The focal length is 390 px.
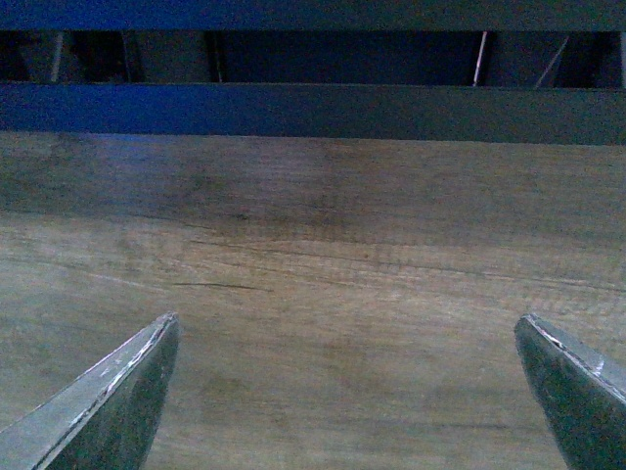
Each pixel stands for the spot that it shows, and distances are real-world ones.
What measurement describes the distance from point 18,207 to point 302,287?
205mm

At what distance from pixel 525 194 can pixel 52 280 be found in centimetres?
33.6

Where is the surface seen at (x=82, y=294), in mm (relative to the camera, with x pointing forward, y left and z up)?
(295, 176, -42)

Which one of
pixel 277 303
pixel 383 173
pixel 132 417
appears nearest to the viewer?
pixel 132 417

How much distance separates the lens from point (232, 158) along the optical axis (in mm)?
240

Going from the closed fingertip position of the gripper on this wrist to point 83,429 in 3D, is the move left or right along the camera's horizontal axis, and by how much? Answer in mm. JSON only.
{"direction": "left", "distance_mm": 46}

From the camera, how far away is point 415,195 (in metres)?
0.238

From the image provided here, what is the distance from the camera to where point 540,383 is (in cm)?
9.1

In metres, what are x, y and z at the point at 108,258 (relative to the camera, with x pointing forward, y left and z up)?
(0.279, 0.148, -0.013)

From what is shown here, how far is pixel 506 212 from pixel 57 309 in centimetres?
33.5

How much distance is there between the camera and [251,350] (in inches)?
12.05

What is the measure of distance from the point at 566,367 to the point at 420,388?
245 millimetres

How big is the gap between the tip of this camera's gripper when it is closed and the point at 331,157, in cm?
15.1

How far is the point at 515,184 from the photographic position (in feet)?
0.755

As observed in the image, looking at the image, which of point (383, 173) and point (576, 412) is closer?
point (576, 412)

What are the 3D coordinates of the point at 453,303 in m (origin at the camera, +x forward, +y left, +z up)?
(0.269, -0.097, -0.044)

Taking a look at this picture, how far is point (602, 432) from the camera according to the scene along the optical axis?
0.075 meters

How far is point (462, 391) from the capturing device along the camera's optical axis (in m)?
0.304

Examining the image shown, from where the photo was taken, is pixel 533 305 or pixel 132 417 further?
pixel 533 305

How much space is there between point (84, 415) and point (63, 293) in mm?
278

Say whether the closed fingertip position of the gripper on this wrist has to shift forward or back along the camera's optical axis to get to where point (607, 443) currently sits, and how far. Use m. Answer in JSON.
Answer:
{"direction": "back", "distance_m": 0.027}

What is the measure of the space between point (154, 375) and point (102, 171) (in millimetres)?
208

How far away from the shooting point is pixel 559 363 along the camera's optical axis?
0.084 metres

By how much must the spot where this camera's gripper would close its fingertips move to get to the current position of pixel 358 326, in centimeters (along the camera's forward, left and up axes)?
(18.5, -2.5, -4.1)

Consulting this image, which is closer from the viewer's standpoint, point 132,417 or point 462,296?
point 132,417

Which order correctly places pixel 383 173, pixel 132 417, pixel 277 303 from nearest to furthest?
pixel 132 417, pixel 383 173, pixel 277 303

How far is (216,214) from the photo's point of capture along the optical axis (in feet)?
0.842
